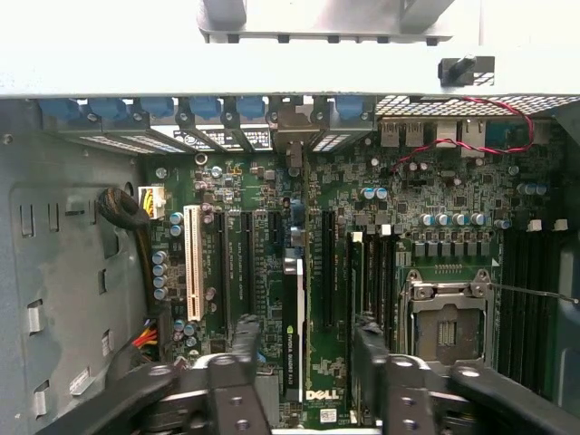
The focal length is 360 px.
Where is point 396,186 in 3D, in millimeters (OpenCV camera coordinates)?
(82, -27, 273)

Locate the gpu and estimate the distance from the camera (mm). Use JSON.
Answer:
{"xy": [293, 325], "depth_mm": 210}

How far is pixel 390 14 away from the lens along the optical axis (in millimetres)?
277

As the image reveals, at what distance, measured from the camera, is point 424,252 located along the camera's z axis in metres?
0.275

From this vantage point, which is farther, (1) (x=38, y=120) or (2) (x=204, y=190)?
(2) (x=204, y=190)

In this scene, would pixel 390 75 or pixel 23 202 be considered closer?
pixel 390 75

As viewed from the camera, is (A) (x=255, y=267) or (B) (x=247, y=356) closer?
(B) (x=247, y=356)

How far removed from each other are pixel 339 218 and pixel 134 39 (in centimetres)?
21.0

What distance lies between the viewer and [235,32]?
276mm

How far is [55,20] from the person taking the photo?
0.269 m

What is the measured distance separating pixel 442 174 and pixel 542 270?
0.370ft

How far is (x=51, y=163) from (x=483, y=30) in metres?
0.319

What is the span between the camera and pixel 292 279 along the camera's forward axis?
8.20 inches

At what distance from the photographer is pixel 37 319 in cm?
15.5

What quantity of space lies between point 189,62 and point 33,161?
0.305 ft

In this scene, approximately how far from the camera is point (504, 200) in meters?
0.276

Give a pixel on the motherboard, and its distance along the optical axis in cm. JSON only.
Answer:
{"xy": [454, 207], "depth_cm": 27.6}

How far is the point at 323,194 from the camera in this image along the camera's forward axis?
0.273m

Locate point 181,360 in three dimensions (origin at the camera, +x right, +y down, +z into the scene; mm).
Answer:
(-84, 109, 279)
